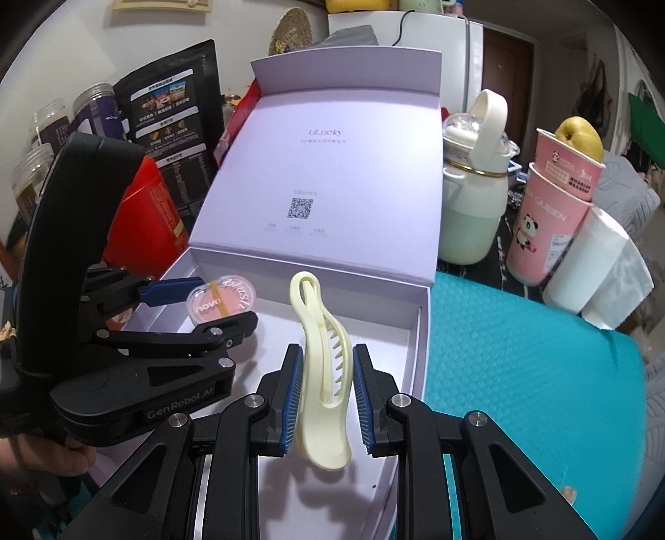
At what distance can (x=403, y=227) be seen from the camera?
0.181 m

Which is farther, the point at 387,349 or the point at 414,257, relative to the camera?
the point at 387,349

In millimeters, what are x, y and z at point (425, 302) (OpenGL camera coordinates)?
(68, -13, -170)

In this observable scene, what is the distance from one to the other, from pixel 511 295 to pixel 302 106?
12.02 inches

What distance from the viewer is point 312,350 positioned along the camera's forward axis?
0.115 meters

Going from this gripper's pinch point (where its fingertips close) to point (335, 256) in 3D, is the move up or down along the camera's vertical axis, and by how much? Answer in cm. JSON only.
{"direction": "up", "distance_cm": 5.7}

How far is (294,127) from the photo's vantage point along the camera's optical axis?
9.04 inches

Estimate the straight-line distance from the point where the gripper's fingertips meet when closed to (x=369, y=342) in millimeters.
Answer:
82

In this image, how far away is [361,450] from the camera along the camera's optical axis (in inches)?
5.71

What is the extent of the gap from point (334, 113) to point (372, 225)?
0.142 meters

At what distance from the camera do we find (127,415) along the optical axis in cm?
6.0

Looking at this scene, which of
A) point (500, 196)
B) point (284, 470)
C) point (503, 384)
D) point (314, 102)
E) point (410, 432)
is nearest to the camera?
point (410, 432)

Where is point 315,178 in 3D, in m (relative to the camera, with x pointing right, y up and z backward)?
(-0.010, 0.090, -0.206)

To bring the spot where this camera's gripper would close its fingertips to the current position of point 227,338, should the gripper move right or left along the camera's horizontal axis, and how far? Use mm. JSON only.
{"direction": "left", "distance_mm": 58}

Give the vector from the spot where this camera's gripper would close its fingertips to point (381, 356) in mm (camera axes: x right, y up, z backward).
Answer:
(41, -21, -65)

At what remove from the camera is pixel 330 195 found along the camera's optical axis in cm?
19.9

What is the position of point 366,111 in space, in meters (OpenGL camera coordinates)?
(0.040, 0.177, -0.217)

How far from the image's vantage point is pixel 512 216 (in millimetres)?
350

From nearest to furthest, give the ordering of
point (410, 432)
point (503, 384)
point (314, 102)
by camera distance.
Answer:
point (410, 432)
point (503, 384)
point (314, 102)

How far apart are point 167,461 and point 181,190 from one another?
30.3 cm

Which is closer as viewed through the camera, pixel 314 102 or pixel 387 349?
pixel 387 349

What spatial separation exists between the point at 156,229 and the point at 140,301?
0.099 meters

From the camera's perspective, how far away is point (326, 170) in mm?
206

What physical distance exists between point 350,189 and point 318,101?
0.137 m

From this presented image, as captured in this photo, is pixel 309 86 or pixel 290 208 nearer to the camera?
pixel 290 208

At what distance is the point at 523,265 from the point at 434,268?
167 mm

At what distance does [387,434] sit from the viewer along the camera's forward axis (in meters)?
0.065
